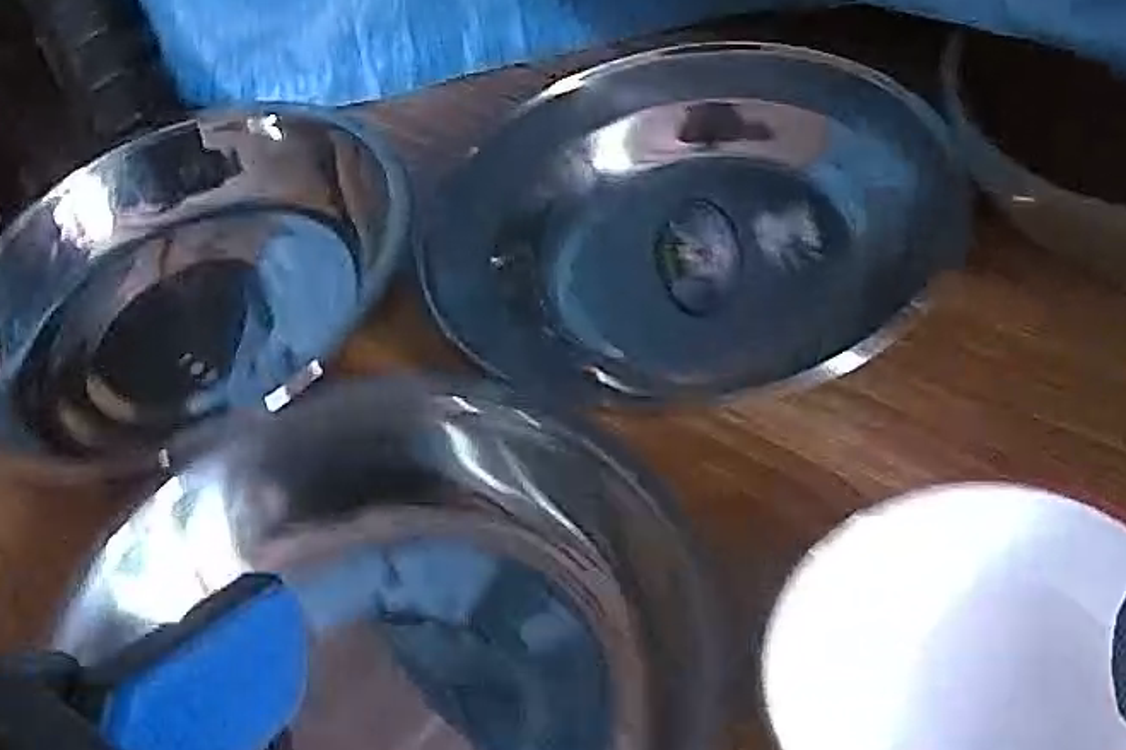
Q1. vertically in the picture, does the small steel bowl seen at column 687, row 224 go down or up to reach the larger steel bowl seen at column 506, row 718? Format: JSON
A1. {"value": "down"}

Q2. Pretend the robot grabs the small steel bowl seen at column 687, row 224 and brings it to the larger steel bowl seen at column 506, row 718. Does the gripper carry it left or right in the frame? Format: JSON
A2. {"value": "left"}

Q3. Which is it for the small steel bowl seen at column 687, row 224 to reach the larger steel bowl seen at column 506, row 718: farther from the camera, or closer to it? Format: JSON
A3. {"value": "closer"}

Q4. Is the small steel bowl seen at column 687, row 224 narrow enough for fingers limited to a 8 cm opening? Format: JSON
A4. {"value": false}

